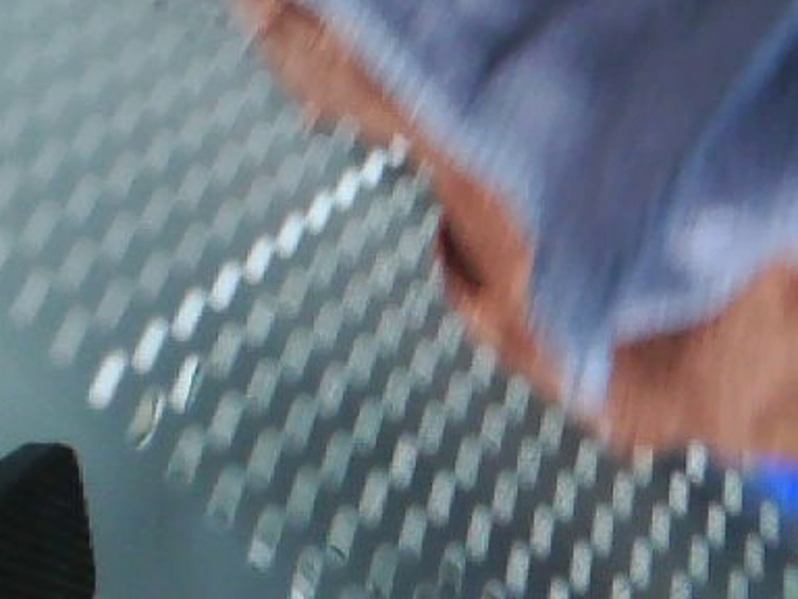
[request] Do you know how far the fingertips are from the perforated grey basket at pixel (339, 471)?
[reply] 10.7 cm
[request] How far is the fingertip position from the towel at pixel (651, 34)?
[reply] 7.8 cm
